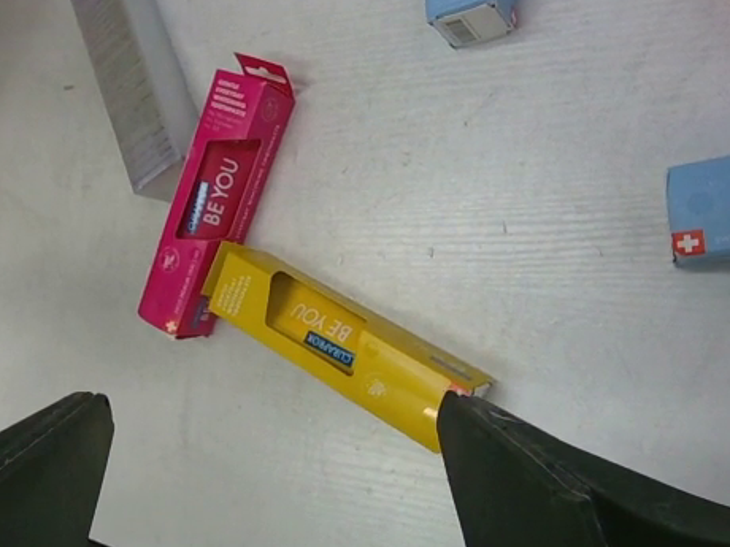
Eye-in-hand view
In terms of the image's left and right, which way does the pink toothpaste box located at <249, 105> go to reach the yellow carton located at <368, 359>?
right
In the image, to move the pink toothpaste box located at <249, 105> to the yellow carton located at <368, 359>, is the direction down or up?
down
